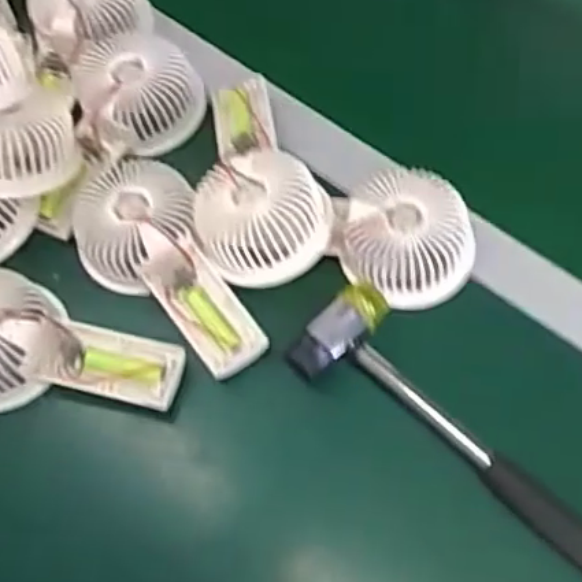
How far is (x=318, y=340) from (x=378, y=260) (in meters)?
0.064

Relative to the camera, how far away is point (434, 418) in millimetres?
451

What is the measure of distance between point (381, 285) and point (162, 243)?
5.65 inches

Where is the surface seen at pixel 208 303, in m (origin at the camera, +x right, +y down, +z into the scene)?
(-0.051, 0.008, 0.492)

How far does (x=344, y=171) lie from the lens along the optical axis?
1.838 ft

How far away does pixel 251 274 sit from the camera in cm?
49.6

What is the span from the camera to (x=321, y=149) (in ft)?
1.844

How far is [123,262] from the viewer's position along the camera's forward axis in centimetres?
50.9

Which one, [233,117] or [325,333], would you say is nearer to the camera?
[325,333]

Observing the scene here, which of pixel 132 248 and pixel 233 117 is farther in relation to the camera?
pixel 233 117

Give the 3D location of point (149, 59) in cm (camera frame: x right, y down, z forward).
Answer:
(-10.0, -16.5, 56.8)

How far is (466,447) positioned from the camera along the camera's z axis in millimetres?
441

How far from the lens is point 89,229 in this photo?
513 millimetres

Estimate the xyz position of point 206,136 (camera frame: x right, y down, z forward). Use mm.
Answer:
(-61, -113, 576)

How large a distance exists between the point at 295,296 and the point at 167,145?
0.165 metres

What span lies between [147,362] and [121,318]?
0.046 m

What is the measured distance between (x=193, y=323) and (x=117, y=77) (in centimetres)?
19.6

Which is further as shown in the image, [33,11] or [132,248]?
[33,11]

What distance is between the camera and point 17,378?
48.6 cm

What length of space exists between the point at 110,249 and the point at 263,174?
111 millimetres

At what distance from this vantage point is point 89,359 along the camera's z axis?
19.12 inches
